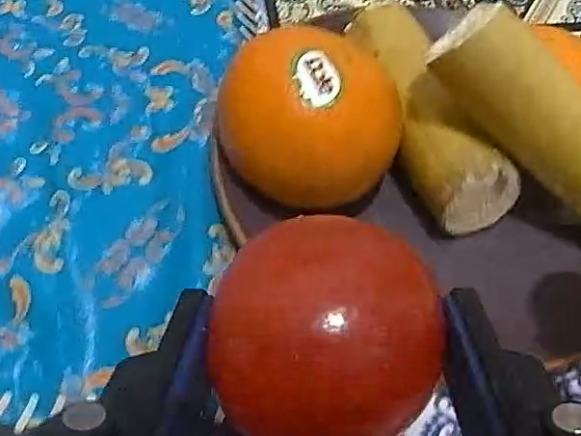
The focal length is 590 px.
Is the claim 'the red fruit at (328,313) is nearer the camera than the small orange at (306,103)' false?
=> No.
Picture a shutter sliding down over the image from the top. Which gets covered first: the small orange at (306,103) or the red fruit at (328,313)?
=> The small orange.
